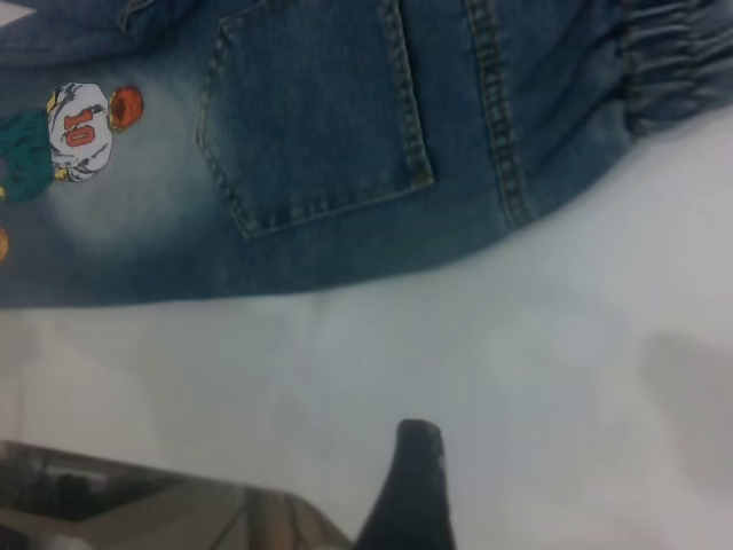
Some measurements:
distance from camera to point [545, 468]? (in cm)
The depth of point [545, 468] is 29.1 cm.
In terms of depth, which comes first from the camera: point [677, 390] or point [54, 38]?
Comparing how far point [677, 390] and point [54, 38] are from the camera, the nearer is point [677, 390].
What distance is there between point [250, 169] and point [80, 461]? (in cm)
The distance of point [250, 169] from point [80, 461] is about 21.5 cm.
Need depth of point [250, 169] from the camera. (in cm)
Measured from the camera, point [250, 169] is 35.8 cm away.
What's the camera depth reading for point [156, 342]? (in cm)
The distance between the lens and point [156, 342] is 39.7 cm.
Point [80, 461] vs point [219, 199], which is nearer the lens?
Checking point [80, 461] against point [219, 199], the one with less depth is point [219, 199].
how far is it point [54, 38] to point [545, 468]
(in cm)
The straight-line distance between point [54, 38] and point [545, 468] is 36.8 cm.
